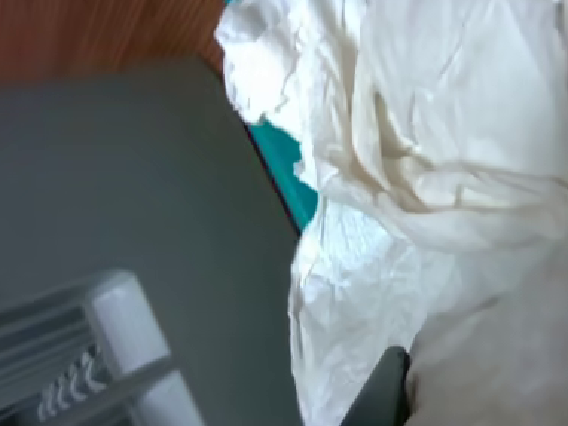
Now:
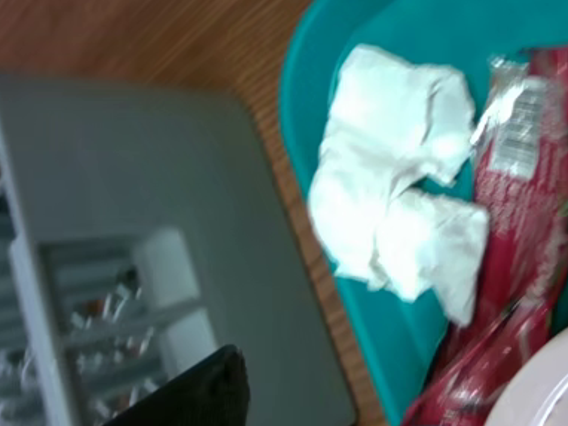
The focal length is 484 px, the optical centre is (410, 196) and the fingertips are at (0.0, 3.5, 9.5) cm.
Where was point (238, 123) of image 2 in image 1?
[208, 89]
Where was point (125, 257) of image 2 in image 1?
[82, 316]
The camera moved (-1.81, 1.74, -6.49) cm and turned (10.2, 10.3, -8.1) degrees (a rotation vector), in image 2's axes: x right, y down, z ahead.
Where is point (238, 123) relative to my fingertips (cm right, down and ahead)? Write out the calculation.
Match in image 1: (208, 89)
Lens distortion: small
With the camera's turn undone = (208, 89) rotated by (-10.2, -10.3, 8.1) degrees = (117, 136)
Disparity in x = 117 - 238 = -121 px
Pixels from centre = 117 - 410 = -293 px
Depth = (focal length * move right - pixels from centre * move ahead) / disparity = (484 * (-1.81) - (-293) * (-6.49)) / (-121) = (-876.04 - 1901.57) / (-121) = -2777.61 / (-121) = 23.0 cm
Right of the camera = (x - centre x) * depth / focal length = (238 - 410) * 23.0 / 484 = -8.2 cm
Down from the camera = (y - centre y) * depth / focal length = (123 - 196) * 23.0 / 484 = -3.5 cm
Offset = (right, down, depth) - fingertips = (-8.2, -3.5, 23.0) - (0.0, 3.5, 9.5) = (-8.2, -7.0, 13.5) cm
Is that point where the fingertips would close? no
